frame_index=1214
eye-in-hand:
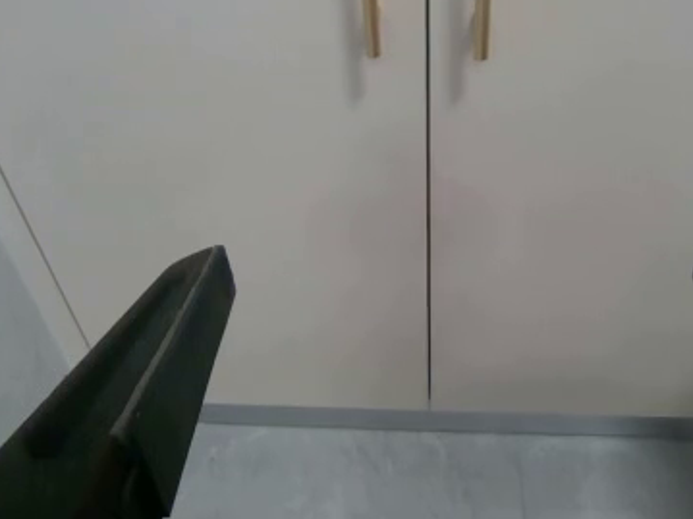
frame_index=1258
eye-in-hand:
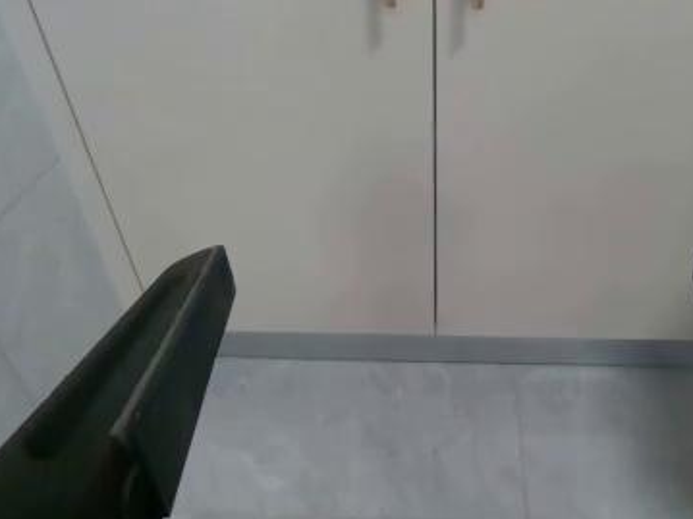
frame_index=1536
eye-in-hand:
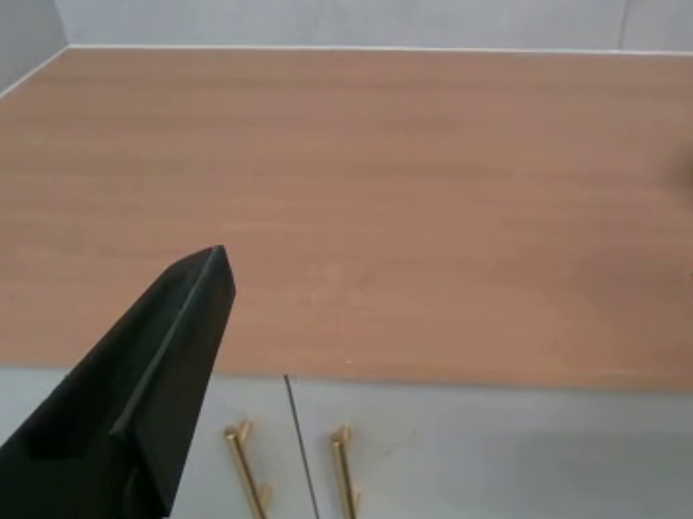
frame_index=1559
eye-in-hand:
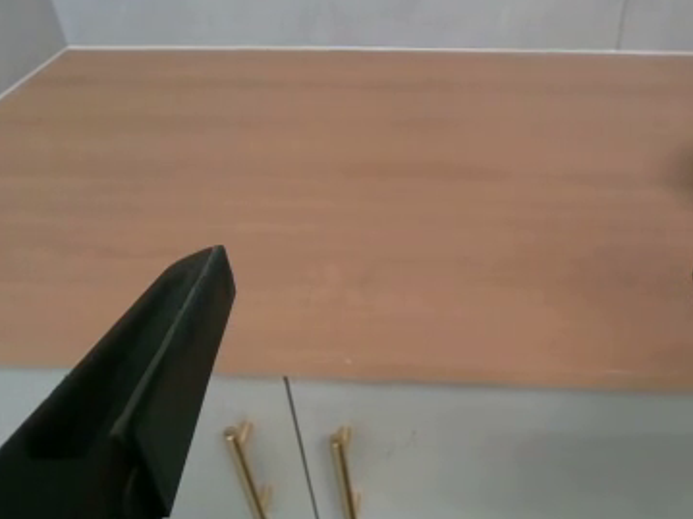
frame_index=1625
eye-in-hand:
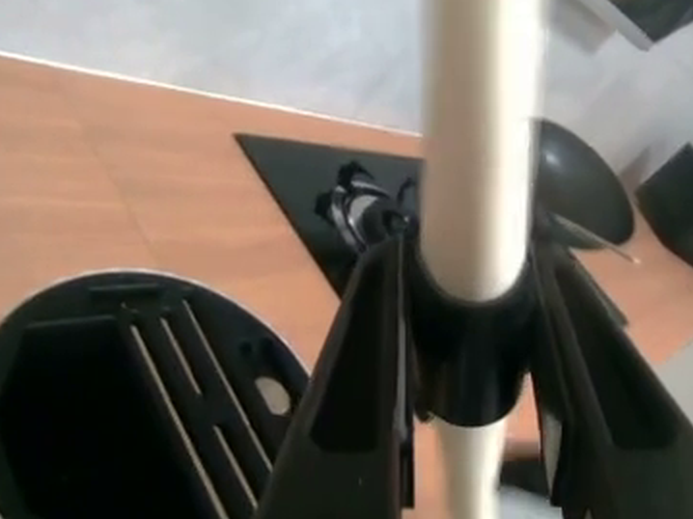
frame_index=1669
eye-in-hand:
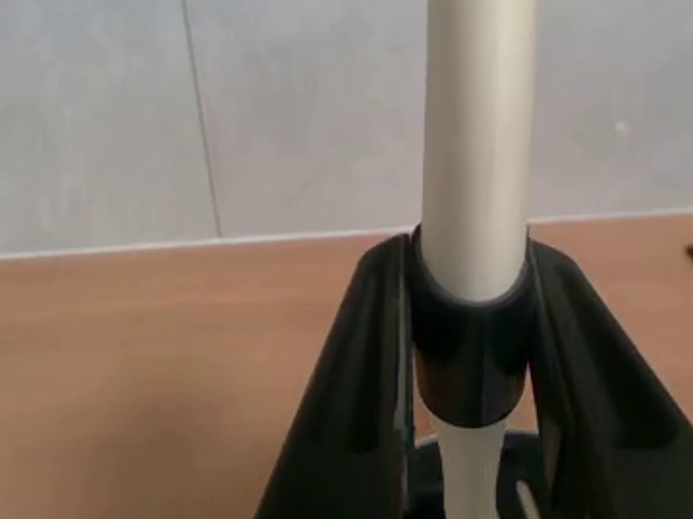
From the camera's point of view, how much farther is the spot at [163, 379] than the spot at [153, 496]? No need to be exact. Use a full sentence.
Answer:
The extra depth of the spot at [163, 379] over the spot at [153, 496] is 9 centimeters.
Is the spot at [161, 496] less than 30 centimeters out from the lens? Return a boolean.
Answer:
false
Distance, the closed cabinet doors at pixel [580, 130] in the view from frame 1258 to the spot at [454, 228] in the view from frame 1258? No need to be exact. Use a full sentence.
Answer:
The vector from the closed cabinet doors at pixel [580, 130] in the view from frame 1258 to the spot at [454, 228] in the view from frame 1258 has a length of 20 centimeters.
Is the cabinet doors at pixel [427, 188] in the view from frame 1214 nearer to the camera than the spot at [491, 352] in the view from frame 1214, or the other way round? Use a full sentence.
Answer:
From the camera's viewpoint, the closer of the spot at [491, 352] in the view from frame 1214 and the cabinet doors at pixel [427, 188] in the view from frame 1214 is the cabinet doors at pixel [427, 188] in the view from frame 1214.
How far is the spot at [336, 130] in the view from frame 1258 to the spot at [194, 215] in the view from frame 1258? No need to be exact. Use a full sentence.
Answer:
In the real scene, the spot at [336, 130] in the view from frame 1258 and the spot at [194, 215] in the view from frame 1258 are separated by 23 centimeters, point to point.
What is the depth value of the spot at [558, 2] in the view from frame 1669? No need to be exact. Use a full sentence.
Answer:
In camera coordinates, the spot at [558, 2] in the view from frame 1669 has a depth of 59 centimeters.
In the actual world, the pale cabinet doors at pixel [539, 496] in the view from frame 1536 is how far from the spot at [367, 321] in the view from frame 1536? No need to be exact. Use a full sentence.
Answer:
In the real scene, the pale cabinet doors at pixel [539, 496] in the view from frame 1536 and the spot at [367, 321] in the view from frame 1536 are separated by 23 centimeters, point to point.
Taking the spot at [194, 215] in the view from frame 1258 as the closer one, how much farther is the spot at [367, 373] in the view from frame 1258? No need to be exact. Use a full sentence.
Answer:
The depth gap between the spot at [194, 215] in the view from frame 1258 and the farther spot at [367, 373] in the view from frame 1258 is 19 centimeters.
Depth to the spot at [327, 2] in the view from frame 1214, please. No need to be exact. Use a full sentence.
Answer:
The camera's distance to the spot at [327, 2] in the view from frame 1214 comes out to 50 centimeters.
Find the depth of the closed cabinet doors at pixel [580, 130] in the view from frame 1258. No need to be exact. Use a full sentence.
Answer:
The scene depth at the closed cabinet doors at pixel [580, 130] in the view from frame 1258 is 68 centimeters.
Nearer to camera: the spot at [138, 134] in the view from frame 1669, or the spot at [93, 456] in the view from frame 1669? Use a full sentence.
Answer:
Of the spot at [138, 134] in the view from frame 1669 and the spot at [93, 456] in the view from frame 1669, the shallower in depth is the spot at [93, 456] in the view from frame 1669.
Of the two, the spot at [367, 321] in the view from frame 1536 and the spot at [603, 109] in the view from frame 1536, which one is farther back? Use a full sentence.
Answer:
In terms of distance to the camera, between the spot at [367, 321] in the view from frame 1536 and the spot at [603, 109] in the view from frame 1536 the larger belongs to the spot at [603, 109] in the view from frame 1536.
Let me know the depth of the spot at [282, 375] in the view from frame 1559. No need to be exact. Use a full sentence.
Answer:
The estimated depth of the spot at [282, 375] in the view from frame 1559 from the camera is 43 centimeters.
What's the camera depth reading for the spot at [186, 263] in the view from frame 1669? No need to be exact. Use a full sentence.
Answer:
The camera sees the spot at [186, 263] in the view from frame 1669 at a depth of 64 centimeters.
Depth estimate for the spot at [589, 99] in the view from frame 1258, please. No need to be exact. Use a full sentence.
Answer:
The spot at [589, 99] in the view from frame 1258 lies at roughly 65 centimeters from the camera.
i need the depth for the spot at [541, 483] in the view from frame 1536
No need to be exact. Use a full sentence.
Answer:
The distance from the camera to the spot at [541, 483] in the view from frame 1536 is 51 centimeters.
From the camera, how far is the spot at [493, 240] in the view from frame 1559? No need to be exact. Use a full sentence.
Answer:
The z-distance from the camera to the spot at [493, 240] in the view from frame 1559 is 53 centimeters.
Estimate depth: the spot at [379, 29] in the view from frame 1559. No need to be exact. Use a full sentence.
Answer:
The camera sees the spot at [379, 29] in the view from frame 1559 at a depth of 90 centimeters.
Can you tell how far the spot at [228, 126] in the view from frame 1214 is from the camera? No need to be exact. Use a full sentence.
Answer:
Looking through the camera, the spot at [228, 126] in the view from frame 1214 is about 58 centimeters away.
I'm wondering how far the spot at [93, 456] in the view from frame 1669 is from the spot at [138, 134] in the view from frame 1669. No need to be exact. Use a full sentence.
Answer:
The direct distance between the spot at [138, 134] in the view from frame 1669 and the spot at [93, 456] in the view from frame 1669 works out to 32 centimeters.
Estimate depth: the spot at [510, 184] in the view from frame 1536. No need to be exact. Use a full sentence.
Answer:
The scene depth at the spot at [510, 184] in the view from frame 1536 is 60 centimeters.
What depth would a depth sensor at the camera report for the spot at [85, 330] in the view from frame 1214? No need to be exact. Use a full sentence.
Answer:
The range from the camera to the spot at [85, 330] in the view from frame 1214 is 78 centimeters.
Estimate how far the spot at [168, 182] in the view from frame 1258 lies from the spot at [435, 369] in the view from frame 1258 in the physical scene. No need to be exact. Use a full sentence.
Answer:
The 3D distance between the spot at [435, 369] in the view from frame 1258 and the spot at [168, 182] in the view from frame 1258 comes to 50 centimeters.
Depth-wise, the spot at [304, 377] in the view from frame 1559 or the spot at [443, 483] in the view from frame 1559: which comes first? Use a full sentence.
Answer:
Comparing how far the spot at [304, 377] in the view from frame 1559 and the spot at [443, 483] in the view from frame 1559 are from the camera, the nearer is the spot at [304, 377] in the view from frame 1559.
